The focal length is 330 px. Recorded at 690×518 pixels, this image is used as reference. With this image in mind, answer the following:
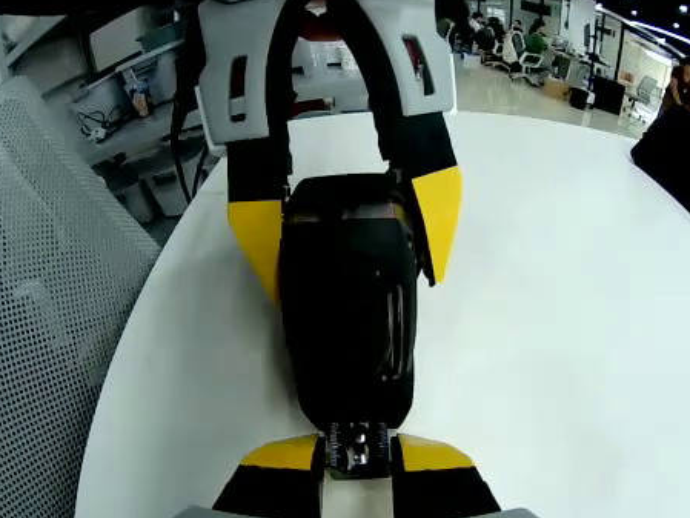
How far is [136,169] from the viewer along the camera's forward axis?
1.231 m

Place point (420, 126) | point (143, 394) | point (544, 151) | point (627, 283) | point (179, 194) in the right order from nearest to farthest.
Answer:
point (420, 126) < point (143, 394) < point (627, 283) < point (544, 151) < point (179, 194)

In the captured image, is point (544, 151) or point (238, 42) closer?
point (238, 42)

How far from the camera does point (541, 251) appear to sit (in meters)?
0.202

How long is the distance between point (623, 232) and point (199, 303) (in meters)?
0.345

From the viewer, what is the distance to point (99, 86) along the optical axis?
2.892 ft

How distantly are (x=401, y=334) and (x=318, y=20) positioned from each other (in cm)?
13.8

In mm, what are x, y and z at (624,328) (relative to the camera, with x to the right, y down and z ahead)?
(176, 39, 146)

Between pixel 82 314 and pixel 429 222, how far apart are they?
8.60 inches

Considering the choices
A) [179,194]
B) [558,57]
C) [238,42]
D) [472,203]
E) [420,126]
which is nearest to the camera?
[238,42]

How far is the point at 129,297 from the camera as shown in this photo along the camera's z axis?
0.207 meters

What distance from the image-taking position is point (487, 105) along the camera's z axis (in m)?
2.730

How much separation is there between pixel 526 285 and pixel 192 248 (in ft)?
0.782

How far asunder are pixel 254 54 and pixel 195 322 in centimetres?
15.0

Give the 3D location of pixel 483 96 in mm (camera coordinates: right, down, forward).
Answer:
(1465, -1774, 2967)

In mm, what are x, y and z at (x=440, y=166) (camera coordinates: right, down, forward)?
(36, -36, 118)

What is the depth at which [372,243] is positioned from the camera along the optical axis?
9.5cm

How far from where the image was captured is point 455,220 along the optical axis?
12.6cm

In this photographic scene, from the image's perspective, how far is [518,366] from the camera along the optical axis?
0.463ft

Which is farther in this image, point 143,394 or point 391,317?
point 143,394

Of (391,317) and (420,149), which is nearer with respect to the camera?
(391,317)

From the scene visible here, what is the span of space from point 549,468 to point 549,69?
17.081 ft

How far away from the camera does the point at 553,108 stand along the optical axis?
2812mm
